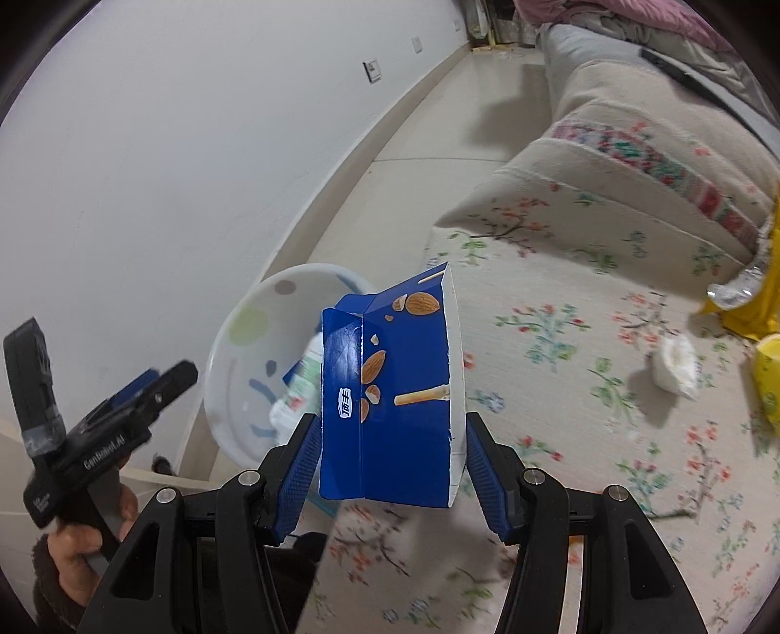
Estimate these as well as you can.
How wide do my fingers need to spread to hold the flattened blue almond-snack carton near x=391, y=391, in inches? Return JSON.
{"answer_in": 2.3}
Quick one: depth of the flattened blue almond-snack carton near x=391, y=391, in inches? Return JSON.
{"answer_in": 4.8}
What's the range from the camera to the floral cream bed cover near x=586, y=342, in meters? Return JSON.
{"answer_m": 0.151}
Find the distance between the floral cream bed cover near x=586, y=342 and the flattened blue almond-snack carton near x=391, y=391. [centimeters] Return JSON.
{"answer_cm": 12.0}
